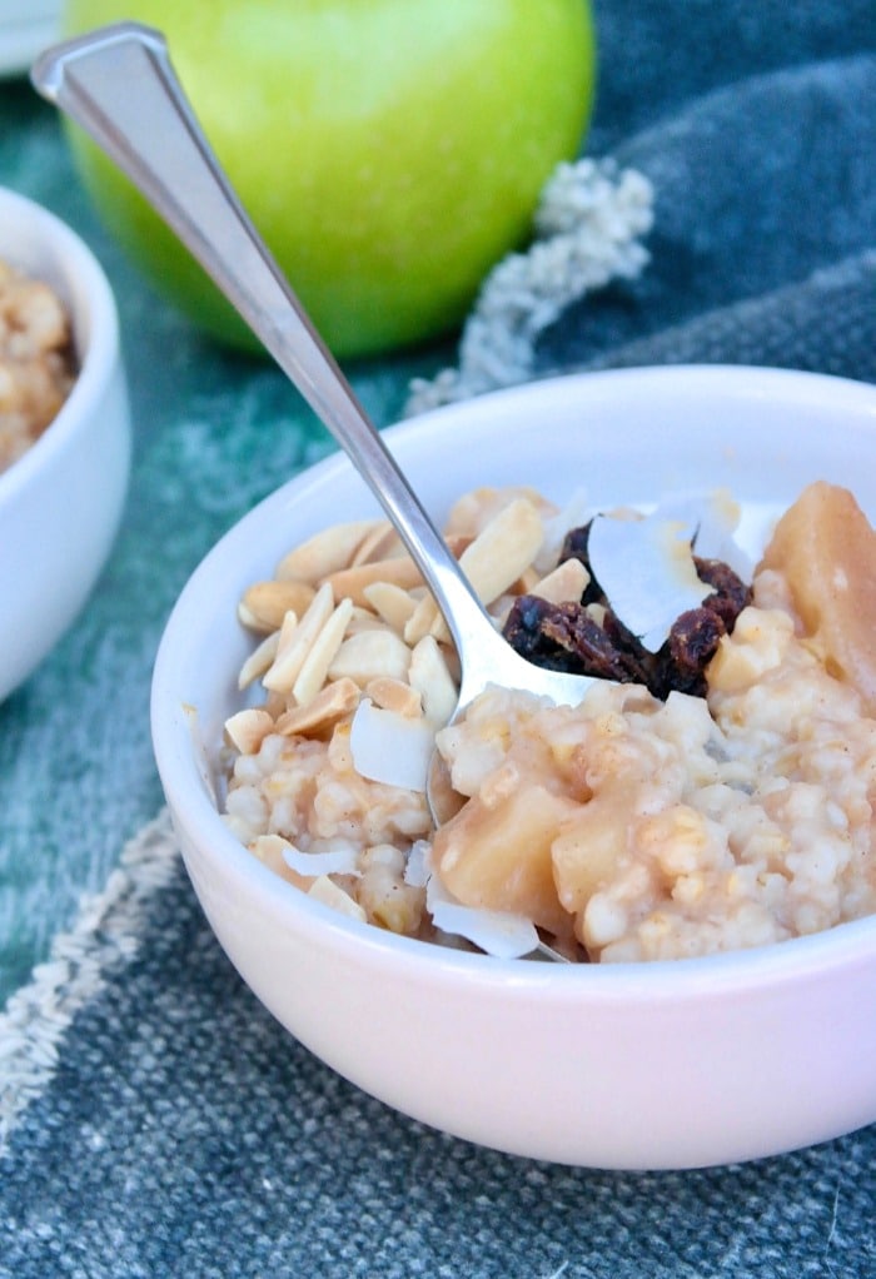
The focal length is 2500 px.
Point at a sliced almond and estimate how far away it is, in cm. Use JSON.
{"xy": [384, 573], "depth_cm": 36.3}
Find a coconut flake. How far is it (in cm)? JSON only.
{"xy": [647, 572], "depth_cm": 35.4}
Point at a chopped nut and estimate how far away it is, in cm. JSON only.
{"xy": [322, 655], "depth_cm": 34.7}
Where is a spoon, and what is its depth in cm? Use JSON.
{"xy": [268, 303], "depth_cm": 36.9}
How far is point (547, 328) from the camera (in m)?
0.47
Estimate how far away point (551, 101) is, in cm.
46.2
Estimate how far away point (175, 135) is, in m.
0.38
